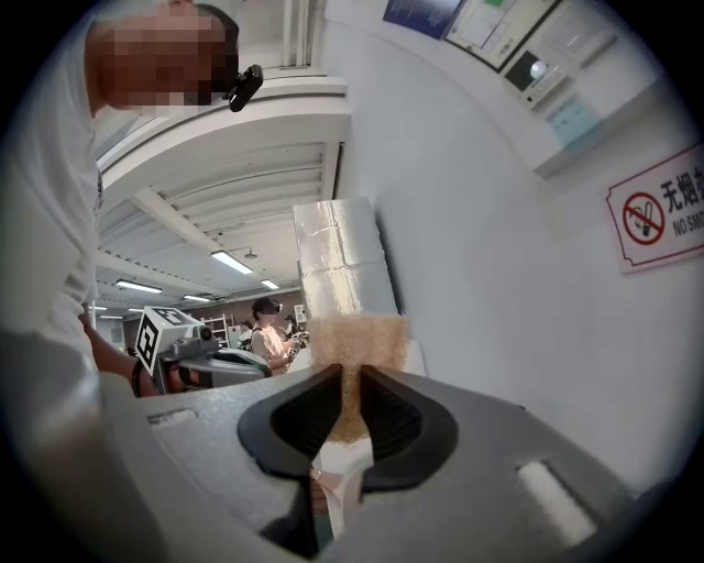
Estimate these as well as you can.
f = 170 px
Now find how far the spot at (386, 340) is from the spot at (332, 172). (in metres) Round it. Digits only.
1.8
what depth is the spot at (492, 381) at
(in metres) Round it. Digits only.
0.3
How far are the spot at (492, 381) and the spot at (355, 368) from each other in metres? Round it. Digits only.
0.4
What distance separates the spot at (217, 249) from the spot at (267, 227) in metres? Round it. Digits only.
1.1
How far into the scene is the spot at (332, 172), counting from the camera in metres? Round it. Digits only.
1.5
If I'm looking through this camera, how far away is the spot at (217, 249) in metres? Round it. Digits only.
2.5
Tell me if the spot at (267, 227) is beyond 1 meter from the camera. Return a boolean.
True
